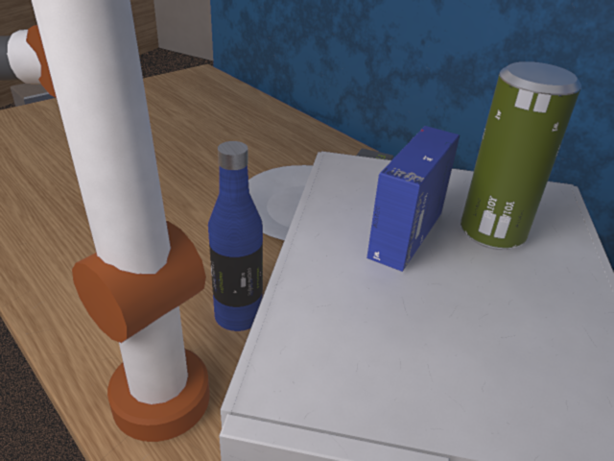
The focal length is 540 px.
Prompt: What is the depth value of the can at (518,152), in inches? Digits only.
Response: 14.7

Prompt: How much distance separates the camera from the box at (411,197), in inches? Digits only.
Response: 14.2

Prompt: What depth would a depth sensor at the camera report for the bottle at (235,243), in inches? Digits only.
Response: 22.7

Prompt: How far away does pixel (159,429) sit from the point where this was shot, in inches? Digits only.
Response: 20.3

